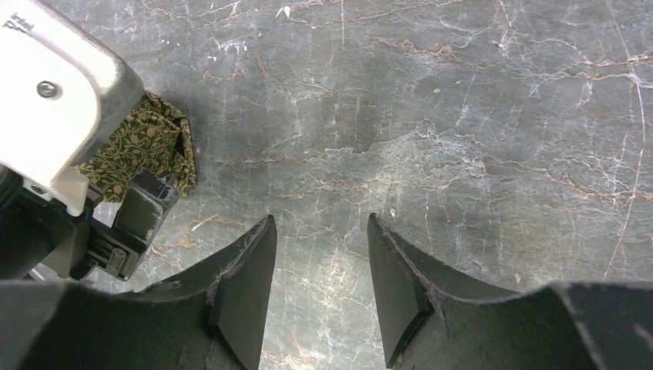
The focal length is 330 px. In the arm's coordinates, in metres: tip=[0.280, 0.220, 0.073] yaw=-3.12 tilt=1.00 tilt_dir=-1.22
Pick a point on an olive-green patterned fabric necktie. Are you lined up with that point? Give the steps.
Olive-green patterned fabric necktie: at (148, 144)
Going straight down, the gripper lands at: (369, 215)
Offset right in the picture: about -0.161 m
Offset up in the picture: about 0.051 m
Picture right, in the arm's axes = (cos(yaw), sin(yaw)) = (cos(-3.12), sin(-3.12)) = (-1.000, -0.022)
Picture up, in the arm's axes = (-sin(yaw), cos(yaw)) = (0.022, -1.000)
Move = offset right * picture right + offset up * picture up = -0.161 * (-1.000, -0.022) + 0.051 * (0.022, -1.000) = (0.162, -0.047) m
Goal = tip + move = (0.280, 0.220) + (0.162, -0.047) = (0.442, 0.173) m
Distance to move = sqrt(0.162^2 + (-0.047)^2) = 0.169 m
Lined up (within 0.02 m)? 0.169 >= 0.02, so no
